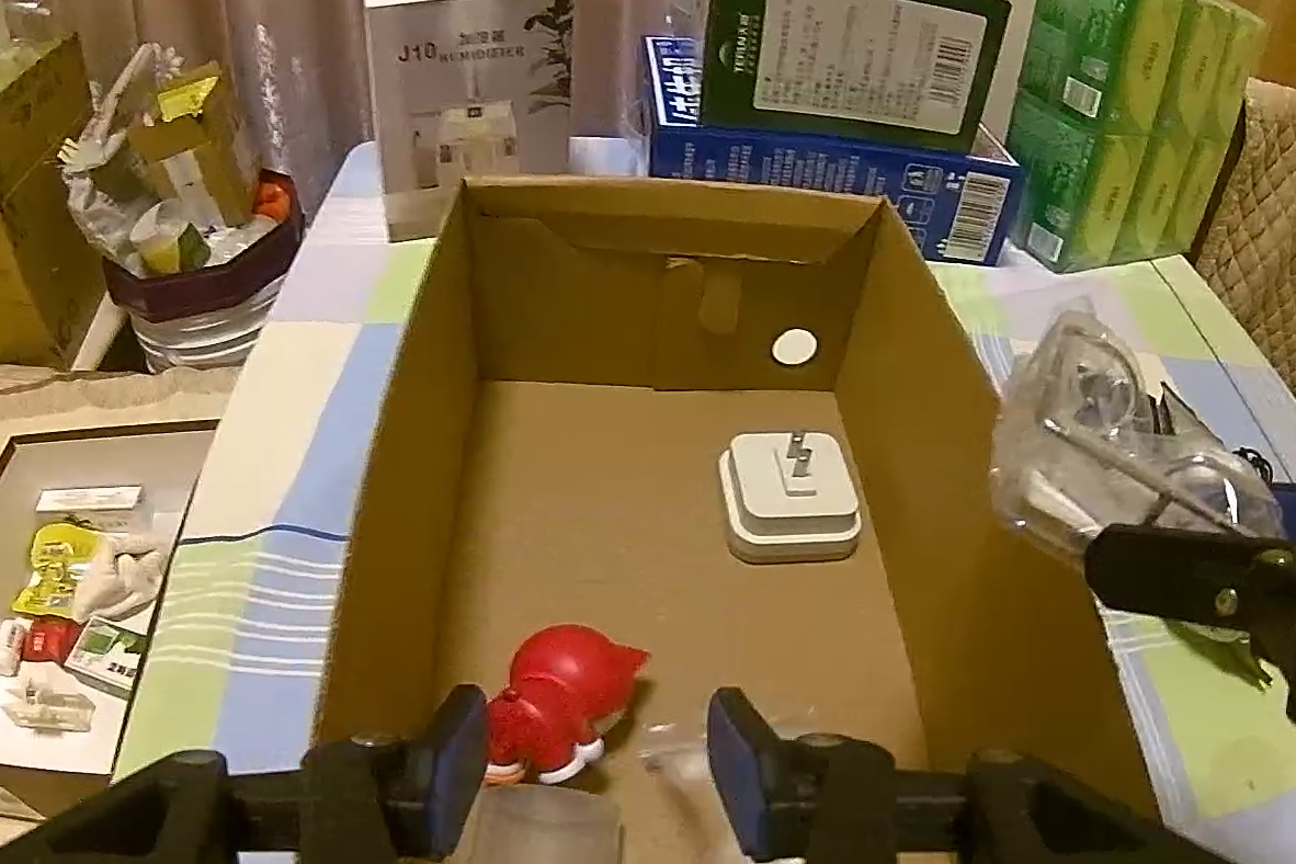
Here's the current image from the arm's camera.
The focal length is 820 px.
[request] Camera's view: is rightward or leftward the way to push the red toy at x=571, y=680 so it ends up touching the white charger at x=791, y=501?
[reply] rightward
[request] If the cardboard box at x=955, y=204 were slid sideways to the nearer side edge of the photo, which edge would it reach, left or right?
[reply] right
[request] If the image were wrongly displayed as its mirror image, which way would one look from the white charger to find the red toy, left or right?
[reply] right
